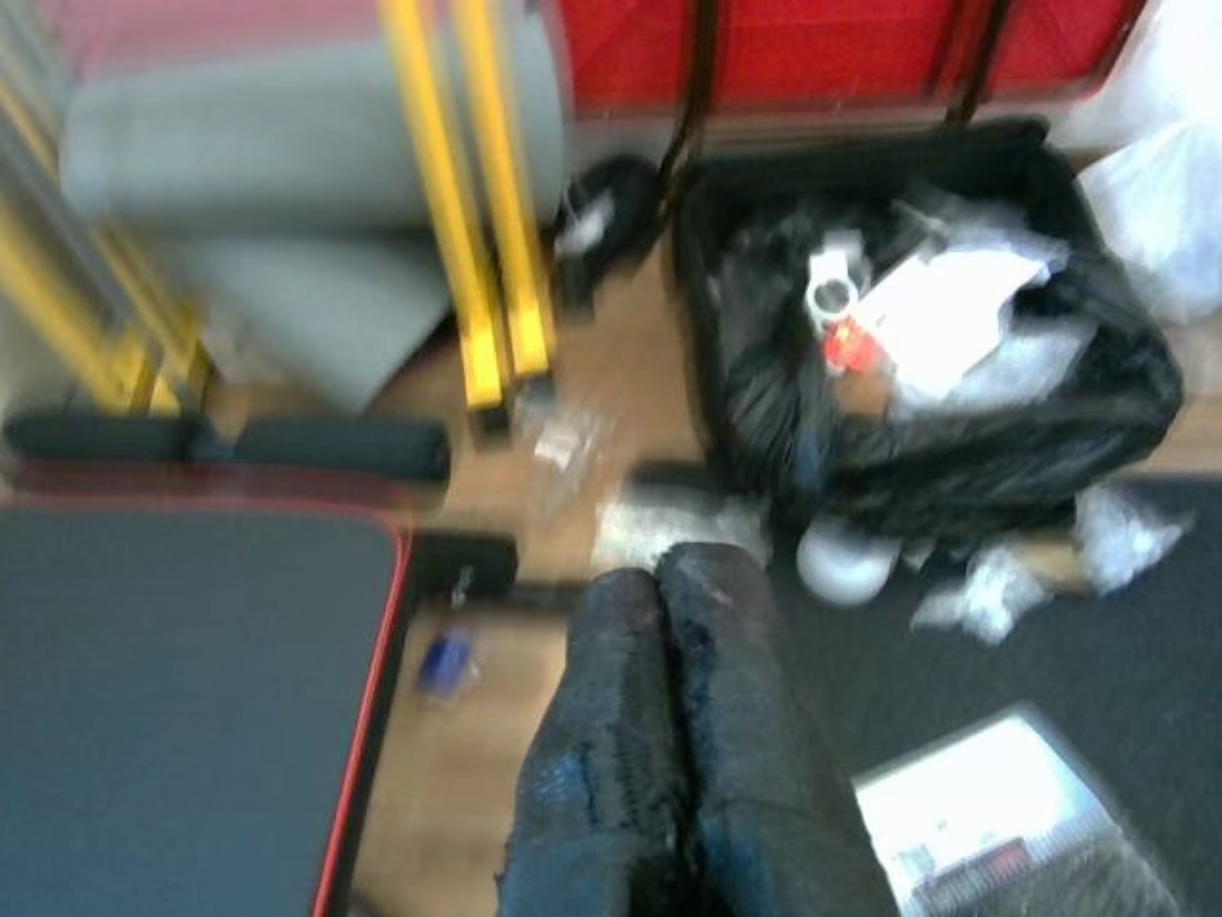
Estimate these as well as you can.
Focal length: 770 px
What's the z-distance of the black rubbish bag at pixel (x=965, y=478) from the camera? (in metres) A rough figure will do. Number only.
0.86
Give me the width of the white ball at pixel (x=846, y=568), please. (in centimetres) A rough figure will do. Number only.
11
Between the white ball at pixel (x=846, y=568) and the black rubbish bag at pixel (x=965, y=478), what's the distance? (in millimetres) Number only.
164
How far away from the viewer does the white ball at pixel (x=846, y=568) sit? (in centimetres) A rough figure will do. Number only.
87
